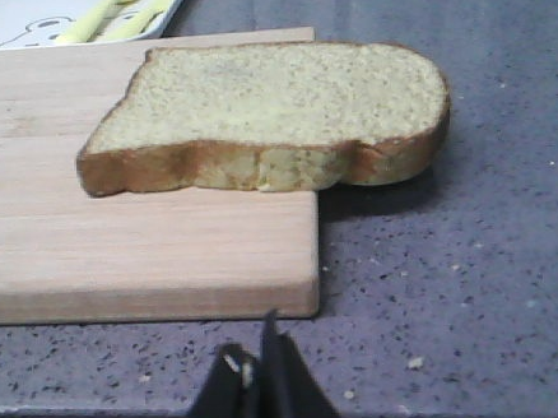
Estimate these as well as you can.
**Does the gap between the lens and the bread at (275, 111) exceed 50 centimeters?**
no

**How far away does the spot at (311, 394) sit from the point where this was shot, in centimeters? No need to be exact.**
Seen from the camera, the spot at (311, 394) lies at a depth of 9 centimeters.

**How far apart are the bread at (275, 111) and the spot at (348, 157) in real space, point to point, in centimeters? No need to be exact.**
The bread at (275, 111) and the spot at (348, 157) are 4 centimeters apart.

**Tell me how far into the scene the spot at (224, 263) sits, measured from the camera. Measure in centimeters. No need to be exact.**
The range from the camera to the spot at (224, 263) is 21 centimeters.

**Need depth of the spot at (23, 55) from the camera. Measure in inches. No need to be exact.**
The camera is separated from the spot at (23, 55) by 16 inches.

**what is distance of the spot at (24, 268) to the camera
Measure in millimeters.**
From the lens, the spot at (24, 268) is about 211 millimeters away.

